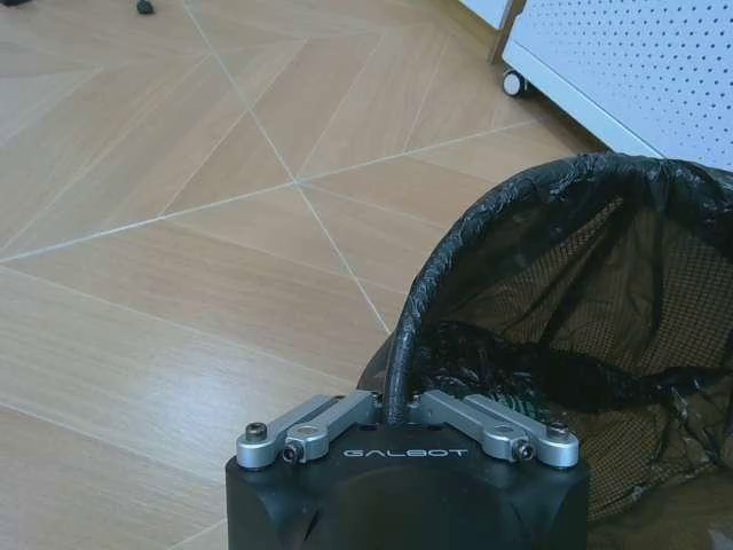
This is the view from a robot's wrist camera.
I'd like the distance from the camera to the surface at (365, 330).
The surface at (365, 330) has a depth from the camera of 0.564 m.

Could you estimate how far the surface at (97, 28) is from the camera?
The distance from the camera to the surface at (97, 28) is 0.892 m.

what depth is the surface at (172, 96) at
Seen from the camera, the surface at (172, 96) lies at a depth of 0.792 m.

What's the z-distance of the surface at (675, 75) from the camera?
Relative to the camera, the surface at (675, 75) sits at a depth of 0.643 m.

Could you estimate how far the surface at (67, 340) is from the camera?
Measured from the camera, the surface at (67, 340) is 0.508 m away.

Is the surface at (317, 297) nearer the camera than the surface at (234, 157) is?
Yes

